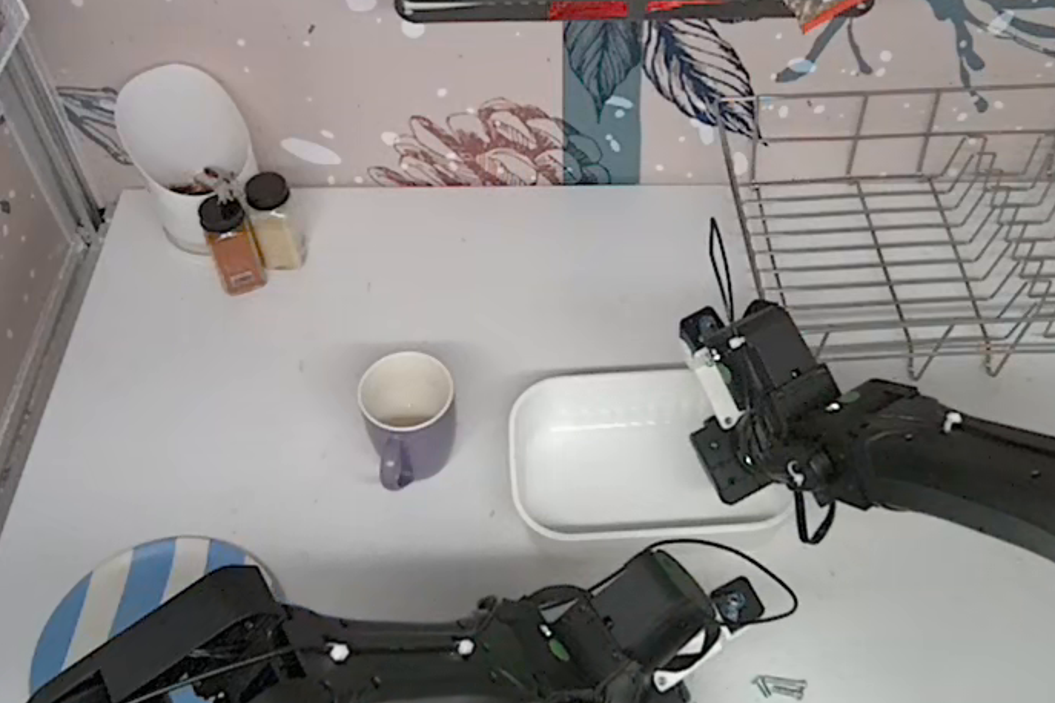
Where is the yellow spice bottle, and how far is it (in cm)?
(283, 241), 114.7 cm
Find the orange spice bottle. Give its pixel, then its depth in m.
(241, 264), 1.130 m
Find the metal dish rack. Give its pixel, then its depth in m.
(1000, 229), 1.129 m
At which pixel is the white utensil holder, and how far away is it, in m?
(191, 134), 1.129 m
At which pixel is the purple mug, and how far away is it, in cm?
(406, 398), 98.8 cm
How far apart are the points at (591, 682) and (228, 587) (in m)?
0.269
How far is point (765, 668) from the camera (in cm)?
90.3
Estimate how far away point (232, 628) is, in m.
0.483
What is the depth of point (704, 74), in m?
1.188
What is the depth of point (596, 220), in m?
1.251
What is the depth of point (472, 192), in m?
1.262
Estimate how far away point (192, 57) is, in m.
1.128
